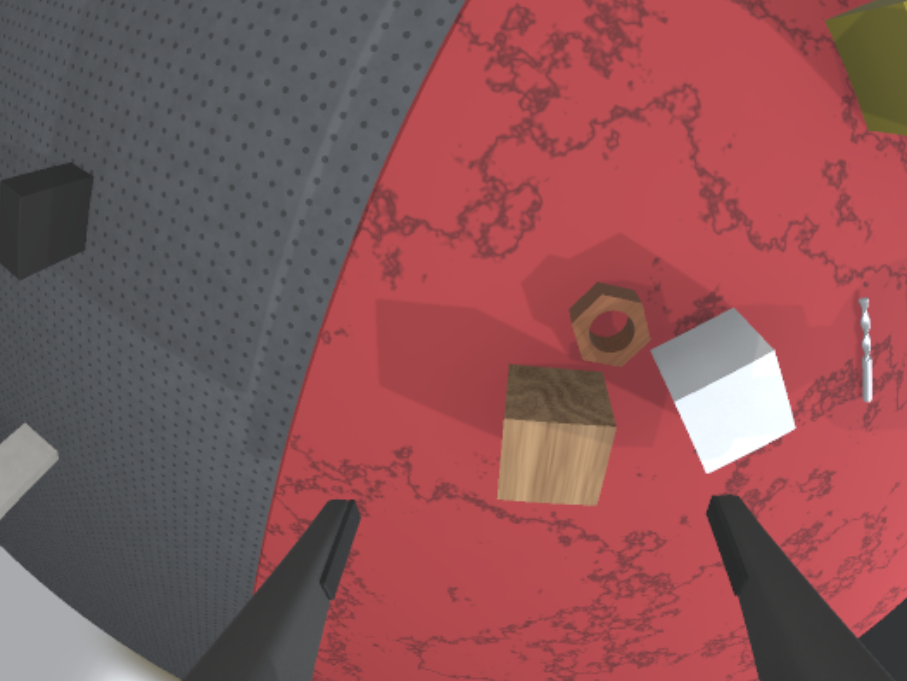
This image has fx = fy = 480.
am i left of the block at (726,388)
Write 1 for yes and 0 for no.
1
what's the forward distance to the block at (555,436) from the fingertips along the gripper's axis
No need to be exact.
48 mm
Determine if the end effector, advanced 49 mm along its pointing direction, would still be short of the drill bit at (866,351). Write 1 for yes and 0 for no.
1
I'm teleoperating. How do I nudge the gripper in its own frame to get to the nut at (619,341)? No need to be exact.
33 mm to the right; 4 mm up; 79 mm forward
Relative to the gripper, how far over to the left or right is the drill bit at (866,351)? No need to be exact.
153 mm to the right
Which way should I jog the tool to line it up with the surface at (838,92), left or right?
right
